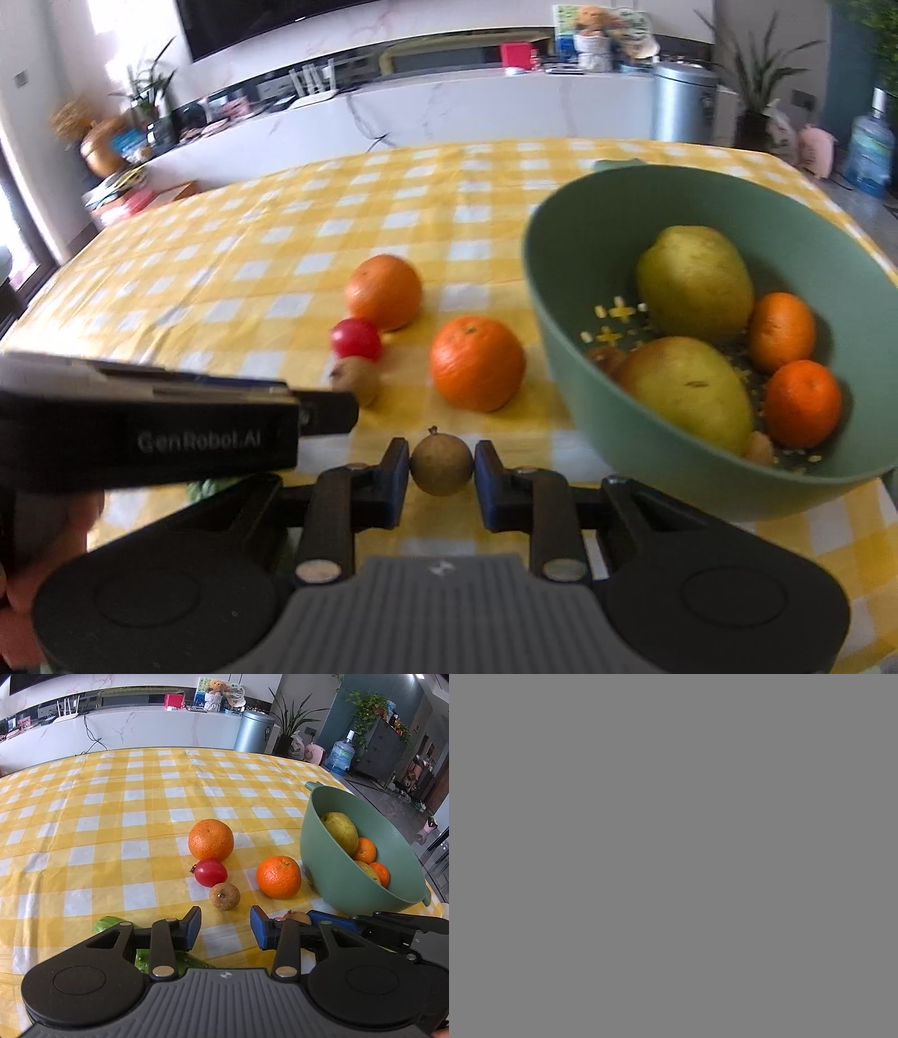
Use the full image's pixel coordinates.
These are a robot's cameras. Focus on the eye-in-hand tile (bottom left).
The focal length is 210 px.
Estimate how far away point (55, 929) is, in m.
0.134
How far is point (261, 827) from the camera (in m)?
0.290
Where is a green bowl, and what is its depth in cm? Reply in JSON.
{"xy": [331, 875], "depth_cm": 18.4}
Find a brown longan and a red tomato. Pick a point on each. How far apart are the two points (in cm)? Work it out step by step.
Brown longan: at (224, 896), depth ≈ 17.8 cm
Red tomato: at (210, 872), depth ≈ 19.2 cm
Gap in the image plane ≈ 2.4 cm
Depth gap = 19.2 - 17.8 = 1.4 cm
Straight-line distance = sqrt(gap in the image plane^2 + depth gap^2) = sqrt(2.4^2 + 1.4^2) = 2.8 cm
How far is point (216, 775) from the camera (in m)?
0.364
